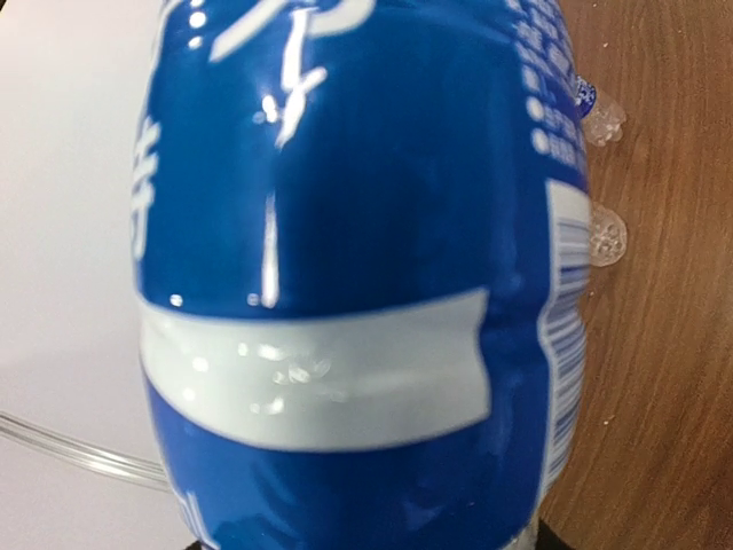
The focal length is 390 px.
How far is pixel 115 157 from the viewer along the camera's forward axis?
430 millimetres

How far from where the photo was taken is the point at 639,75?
35.9 centimetres

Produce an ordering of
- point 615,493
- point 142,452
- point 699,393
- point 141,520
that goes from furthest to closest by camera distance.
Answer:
point 142,452
point 141,520
point 615,493
point 699,393

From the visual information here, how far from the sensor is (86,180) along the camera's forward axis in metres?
0.42

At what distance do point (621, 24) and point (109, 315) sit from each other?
0.85 meters

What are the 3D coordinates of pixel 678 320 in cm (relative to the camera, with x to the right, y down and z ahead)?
(27.7, 3.1, 27.8)

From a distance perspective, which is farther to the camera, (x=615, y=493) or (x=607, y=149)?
(x=607, y=149)

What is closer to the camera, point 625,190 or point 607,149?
point 625,190

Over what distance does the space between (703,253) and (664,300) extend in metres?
0.06

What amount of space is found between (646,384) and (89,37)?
826 millimetres

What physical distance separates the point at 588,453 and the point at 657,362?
0.12 metres

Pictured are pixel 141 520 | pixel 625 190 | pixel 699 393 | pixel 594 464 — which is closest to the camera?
pixel 699 393

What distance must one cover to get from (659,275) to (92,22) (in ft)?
2.65

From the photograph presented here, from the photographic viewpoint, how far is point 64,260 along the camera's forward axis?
1.394ft

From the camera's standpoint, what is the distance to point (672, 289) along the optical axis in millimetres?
290

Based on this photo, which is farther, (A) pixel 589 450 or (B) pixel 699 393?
(A) pixel 589 450

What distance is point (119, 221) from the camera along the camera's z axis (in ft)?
1.46

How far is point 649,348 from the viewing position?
0.30 meters

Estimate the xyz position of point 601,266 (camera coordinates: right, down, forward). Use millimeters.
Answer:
(252, -23, 380)

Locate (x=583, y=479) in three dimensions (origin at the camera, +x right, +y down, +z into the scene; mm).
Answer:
(211, 196, 321)

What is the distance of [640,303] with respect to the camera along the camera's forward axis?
1.060 ft

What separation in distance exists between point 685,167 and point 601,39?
285 millimetres

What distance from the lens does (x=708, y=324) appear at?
0.810 ft
